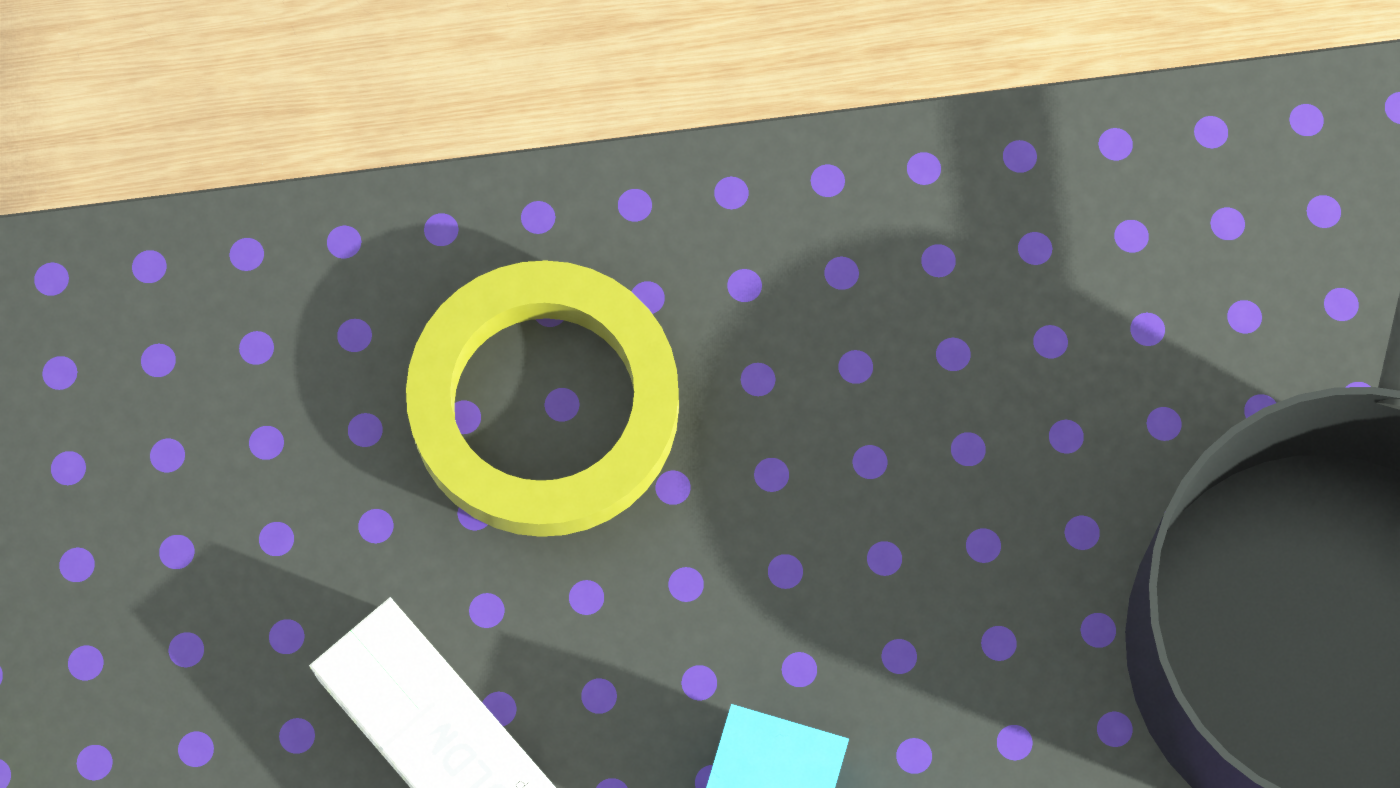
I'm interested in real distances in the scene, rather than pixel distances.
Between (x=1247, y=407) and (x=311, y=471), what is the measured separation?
0.39 metres

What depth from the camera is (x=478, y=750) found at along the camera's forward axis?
4.427ft

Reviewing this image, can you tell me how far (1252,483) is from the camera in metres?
1.41

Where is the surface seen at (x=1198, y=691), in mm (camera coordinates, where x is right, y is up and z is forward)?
(204, -122, 1390)

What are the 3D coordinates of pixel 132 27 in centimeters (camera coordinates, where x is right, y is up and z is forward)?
(-40.0, 25.8, 238.9)

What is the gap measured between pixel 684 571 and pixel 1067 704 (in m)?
0.17

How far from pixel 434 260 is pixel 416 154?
3.072ft

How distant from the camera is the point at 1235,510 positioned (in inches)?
55.46

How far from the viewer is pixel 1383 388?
4.357 feet

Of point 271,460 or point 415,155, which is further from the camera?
point 415,155

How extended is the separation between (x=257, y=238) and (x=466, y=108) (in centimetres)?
94.2

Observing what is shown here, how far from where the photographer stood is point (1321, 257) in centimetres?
144.1

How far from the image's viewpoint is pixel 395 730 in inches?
53.20

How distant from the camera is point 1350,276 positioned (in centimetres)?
143.9

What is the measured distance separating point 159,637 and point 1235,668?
44.3 centimetres

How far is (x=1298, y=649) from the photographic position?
139.4 centimetres

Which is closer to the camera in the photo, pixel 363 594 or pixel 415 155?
pixel 363 594

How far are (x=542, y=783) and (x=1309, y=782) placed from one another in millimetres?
312

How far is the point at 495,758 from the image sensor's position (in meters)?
1.35

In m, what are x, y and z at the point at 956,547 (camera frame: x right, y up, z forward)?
(0.107, -0.064, 1.409)
